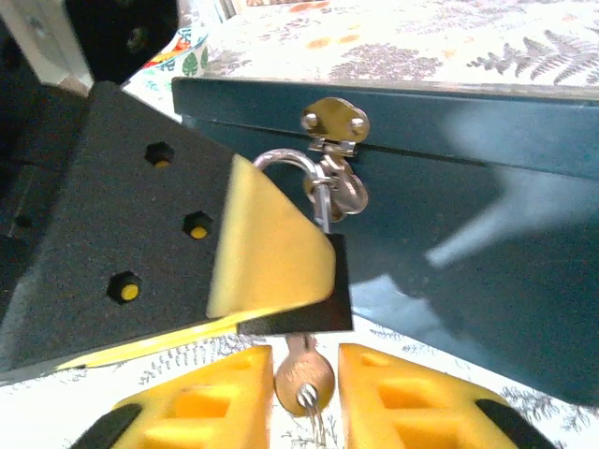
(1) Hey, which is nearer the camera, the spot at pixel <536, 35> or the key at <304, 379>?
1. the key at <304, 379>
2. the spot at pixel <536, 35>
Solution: 1
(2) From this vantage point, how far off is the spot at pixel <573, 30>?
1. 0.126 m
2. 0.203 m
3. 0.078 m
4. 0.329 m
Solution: 4
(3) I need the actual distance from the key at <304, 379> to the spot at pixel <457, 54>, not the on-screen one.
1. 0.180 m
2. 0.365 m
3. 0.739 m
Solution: 2
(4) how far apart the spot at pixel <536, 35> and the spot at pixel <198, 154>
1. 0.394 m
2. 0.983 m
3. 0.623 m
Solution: 1
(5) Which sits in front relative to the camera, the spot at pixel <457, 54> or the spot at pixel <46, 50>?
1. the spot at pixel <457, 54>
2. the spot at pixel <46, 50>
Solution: 2
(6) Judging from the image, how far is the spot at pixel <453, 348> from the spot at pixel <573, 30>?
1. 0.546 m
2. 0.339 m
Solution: 2
